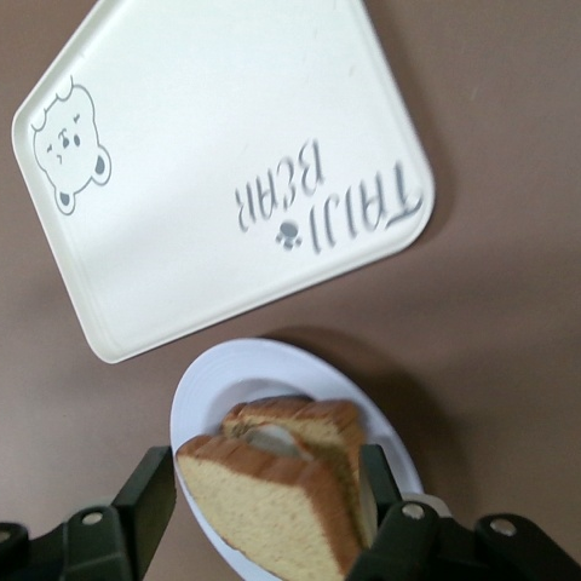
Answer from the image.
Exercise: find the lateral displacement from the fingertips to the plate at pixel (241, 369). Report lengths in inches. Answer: Left: 1.1 inches.
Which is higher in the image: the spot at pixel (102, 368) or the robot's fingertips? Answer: The spot at pixel (102, 368).
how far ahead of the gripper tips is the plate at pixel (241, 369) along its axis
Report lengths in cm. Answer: 17.4 centimetres.
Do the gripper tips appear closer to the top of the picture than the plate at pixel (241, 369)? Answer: No.
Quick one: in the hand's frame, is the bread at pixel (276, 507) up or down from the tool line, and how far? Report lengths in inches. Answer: Down: 3.1 inches.
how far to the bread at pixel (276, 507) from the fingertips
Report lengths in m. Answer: 0.127 metres.
